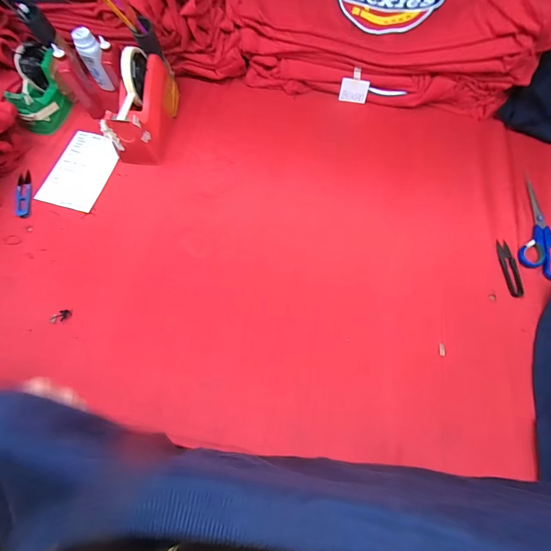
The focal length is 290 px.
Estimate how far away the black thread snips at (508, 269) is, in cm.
47.9
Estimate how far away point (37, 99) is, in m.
0.528
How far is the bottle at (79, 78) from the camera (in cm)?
54.2
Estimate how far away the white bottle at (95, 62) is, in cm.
55.9
